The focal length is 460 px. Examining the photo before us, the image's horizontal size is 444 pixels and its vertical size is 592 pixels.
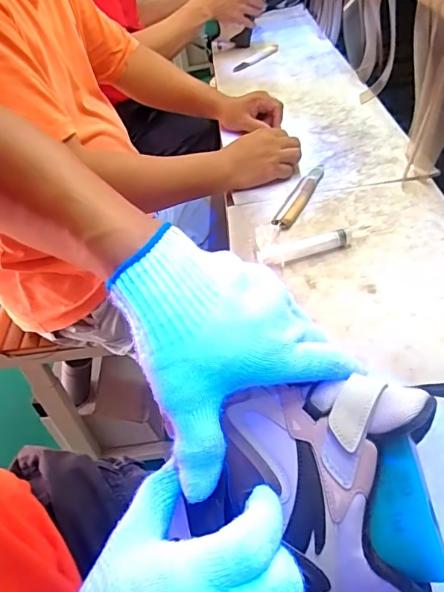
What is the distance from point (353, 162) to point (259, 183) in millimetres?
158

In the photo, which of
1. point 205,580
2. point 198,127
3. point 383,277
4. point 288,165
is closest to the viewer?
point 205,580

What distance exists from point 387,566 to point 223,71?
1.138 meters

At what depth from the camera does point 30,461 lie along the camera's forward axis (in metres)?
0.559

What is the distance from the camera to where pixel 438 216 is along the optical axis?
597 millimetres

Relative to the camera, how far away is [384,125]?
0.807m

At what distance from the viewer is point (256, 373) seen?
0.925 feet

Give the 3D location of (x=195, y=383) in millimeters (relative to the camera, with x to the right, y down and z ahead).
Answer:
(-16, 52, 273)

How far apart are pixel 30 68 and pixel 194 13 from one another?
731 mm

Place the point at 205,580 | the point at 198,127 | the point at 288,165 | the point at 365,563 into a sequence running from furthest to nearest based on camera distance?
the point at 198,127 > the point at 288,165 > the point at 365,563 > the point at 205,580

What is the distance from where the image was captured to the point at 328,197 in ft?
2.202

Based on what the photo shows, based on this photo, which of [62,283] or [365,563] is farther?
[62,283]

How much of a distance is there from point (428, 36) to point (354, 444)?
608 mm

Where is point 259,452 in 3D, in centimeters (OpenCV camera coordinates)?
(2.4, 10.0, 29.4)

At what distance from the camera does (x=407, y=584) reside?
26.0 cm

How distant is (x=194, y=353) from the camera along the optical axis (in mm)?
271

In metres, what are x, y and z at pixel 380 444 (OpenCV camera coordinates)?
(0.097, 0.091, 0.282)

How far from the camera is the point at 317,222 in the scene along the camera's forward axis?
2.065ft

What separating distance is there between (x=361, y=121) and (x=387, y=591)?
2.520 ft

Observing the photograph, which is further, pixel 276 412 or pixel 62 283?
pixel 62 283

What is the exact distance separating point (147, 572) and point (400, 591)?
143 millimetres

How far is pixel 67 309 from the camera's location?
777 mm

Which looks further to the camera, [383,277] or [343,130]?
[343,130]
